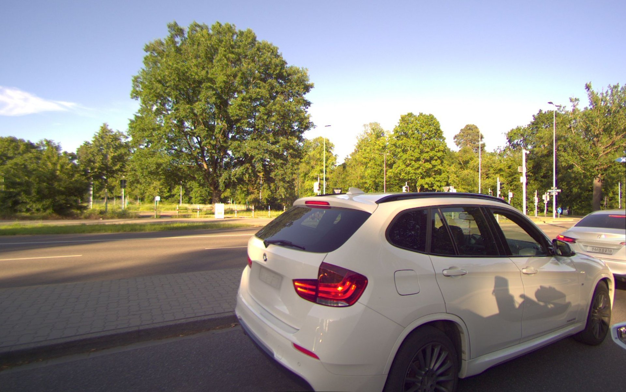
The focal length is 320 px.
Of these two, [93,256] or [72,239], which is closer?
[93,256]

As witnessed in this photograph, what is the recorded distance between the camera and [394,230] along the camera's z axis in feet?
7.45

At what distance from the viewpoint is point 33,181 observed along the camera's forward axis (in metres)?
19.7

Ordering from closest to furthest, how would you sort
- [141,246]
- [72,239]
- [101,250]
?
[101,250] → [141,246] → [72,239]

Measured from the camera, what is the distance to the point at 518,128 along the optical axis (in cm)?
7268

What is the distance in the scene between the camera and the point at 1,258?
273 inches

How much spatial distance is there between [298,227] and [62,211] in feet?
78.1

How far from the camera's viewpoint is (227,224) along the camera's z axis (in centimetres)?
1817

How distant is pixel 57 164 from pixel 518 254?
88.5ft

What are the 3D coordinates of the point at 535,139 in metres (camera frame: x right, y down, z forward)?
(48.51, -12.38, 70.73)

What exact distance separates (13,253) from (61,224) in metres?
8.28

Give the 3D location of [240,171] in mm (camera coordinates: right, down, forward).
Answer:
(-8174, -2846, 34846)

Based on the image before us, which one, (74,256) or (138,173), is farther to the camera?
(138,173)

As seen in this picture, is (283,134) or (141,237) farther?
(283,134)

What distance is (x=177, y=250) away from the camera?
843 centimetres

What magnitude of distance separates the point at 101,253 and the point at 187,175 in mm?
28482

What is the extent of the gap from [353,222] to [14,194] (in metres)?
25.2

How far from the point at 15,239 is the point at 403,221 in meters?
12.6

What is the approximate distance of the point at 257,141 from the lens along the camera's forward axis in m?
30.8

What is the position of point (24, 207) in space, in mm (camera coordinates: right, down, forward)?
(-17459, 514, 19301)

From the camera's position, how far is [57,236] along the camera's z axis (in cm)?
1100

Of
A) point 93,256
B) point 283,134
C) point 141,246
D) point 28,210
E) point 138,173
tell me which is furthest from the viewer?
point 283,134

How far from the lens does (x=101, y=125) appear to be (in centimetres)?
2327
